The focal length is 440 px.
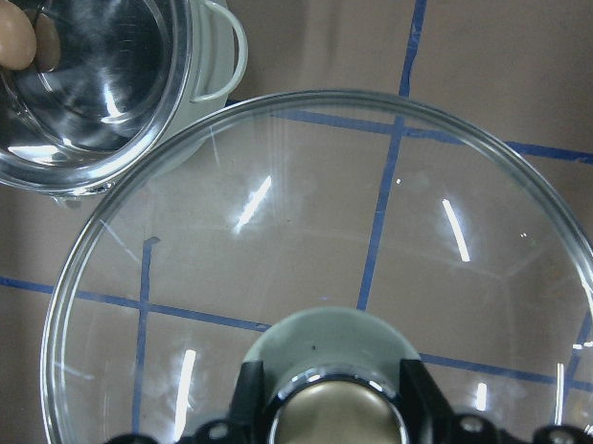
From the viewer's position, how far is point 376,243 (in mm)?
461

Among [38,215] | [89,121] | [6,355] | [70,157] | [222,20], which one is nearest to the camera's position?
[222,20]

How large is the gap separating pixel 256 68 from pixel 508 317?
13.95 inches

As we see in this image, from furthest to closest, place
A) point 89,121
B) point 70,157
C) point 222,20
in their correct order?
point 89,121, point 70,157, point 222,20

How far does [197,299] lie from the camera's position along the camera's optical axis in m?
0.477

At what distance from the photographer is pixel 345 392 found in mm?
129

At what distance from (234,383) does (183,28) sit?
0.349m

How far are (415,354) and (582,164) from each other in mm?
367

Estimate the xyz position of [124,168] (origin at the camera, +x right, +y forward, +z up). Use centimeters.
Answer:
(-13.0, 33.7, 4.0)

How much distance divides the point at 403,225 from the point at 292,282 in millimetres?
133

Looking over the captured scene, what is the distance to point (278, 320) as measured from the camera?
1.614 ft

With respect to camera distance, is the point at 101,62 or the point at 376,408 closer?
the point at 376,408

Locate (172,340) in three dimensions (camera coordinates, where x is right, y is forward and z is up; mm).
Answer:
(-130, 467, -124)

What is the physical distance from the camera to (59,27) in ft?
1.345

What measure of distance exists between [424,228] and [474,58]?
0.168m

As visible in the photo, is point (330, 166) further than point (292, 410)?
Yes

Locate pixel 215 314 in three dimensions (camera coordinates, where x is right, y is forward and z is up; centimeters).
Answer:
(-8.9, 48.4, -10.1)

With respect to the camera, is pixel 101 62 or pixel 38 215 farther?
pixel 38 215

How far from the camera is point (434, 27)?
1.336 ft

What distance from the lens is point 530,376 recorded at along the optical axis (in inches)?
16.99

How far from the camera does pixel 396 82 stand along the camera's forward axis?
1.390 ft

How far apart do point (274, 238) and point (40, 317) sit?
0.305 metres

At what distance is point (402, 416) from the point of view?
5.05 inches
